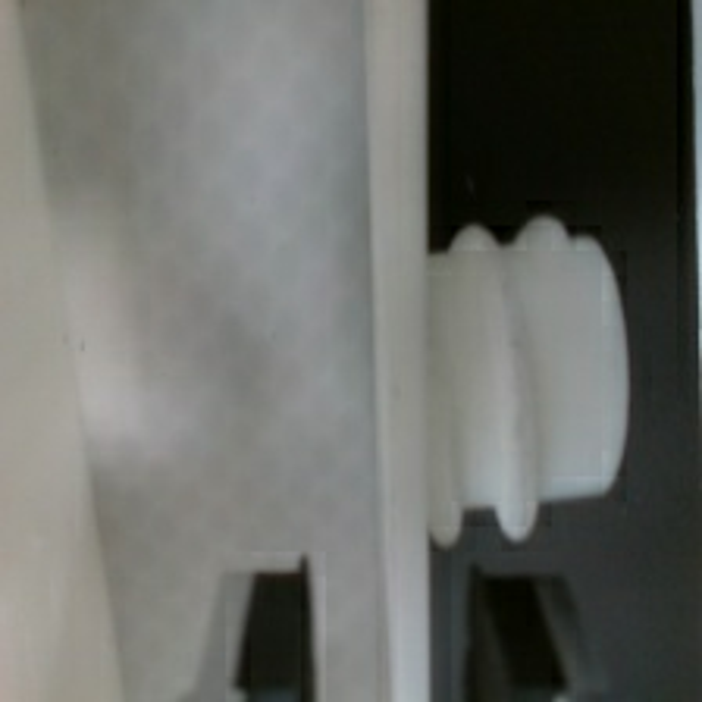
[request] I want the depth gap: how far behind the round peg near (534, 377) is pixel (236, 415), in centimetres? Answer in a sentence.
[reply] Pixel (236, 415) sits deeper in the scene than the round peg near (534, 377), by 3.8 centimetres.
[request] distance from camera to pixel (487, 180), in centimetres? Answer in a sentence.
[reply] Pixel (487, 180) appears at a camera distance of 9.2 centimetres.
[request] What's the distance between the round peg near (534, 377) and pixel (487, 180), in centimetres? Answer in a sentence.
[reply] The round peg near (534, 377) and pixel (487, 180) are 3.6 centimetres apart.
[request] By how much does the camera's distance to pixel (361, 590) exceed its distance to pixel (609, 462), in centimetres? Answer in a sentence.
[reply] The depth offset of pixel (361, 590) relative to pixel (609, 462) is 4.4 centimetres.
